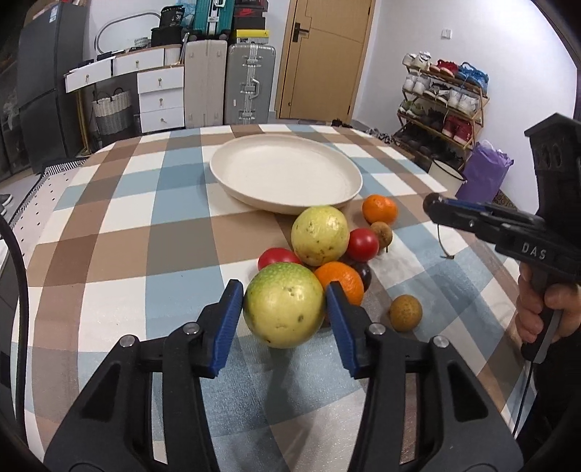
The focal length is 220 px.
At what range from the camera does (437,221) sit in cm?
15.2

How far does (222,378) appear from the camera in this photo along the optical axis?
0.361 ft

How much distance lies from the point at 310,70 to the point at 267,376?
7.866 ft

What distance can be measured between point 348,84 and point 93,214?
2.578 metres

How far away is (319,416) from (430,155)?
1681 millimetres

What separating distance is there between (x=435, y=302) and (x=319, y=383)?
0.138 meters

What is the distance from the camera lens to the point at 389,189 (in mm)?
321

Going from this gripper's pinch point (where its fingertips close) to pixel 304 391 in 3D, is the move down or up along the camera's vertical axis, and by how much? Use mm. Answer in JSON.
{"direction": "down", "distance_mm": 67}

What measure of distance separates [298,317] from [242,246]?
108 mm

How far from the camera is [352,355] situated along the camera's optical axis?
0.068 m

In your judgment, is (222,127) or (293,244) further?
(222,127)

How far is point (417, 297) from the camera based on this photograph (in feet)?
0.569

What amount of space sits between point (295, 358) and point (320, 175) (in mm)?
246

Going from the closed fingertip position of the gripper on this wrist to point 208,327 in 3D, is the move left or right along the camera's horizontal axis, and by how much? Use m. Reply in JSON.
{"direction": "left", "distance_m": 0.030}

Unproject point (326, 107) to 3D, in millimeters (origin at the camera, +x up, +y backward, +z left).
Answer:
(1314, -2168, -468)

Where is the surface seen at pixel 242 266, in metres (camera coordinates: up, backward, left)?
(-0.032, -0.179, 0.034)

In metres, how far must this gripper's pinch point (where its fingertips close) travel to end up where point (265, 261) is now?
0.031

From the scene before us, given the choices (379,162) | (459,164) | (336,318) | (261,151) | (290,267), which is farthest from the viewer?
(459,164)

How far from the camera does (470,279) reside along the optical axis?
19.6cm

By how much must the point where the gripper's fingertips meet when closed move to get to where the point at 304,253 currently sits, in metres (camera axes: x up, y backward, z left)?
(0.015, -0.035, -0.015)

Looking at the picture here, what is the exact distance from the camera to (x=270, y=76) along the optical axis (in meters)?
1.348

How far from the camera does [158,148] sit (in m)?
0.325

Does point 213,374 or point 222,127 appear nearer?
point 213,374

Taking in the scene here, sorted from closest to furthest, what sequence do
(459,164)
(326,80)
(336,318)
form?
(336,318) < (459,164) < (326,80)

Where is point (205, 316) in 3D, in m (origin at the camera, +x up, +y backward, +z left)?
(-0.038, -0.085, 0.033)

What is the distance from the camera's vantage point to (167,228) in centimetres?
19.6

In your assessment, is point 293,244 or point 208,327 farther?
point 293,244
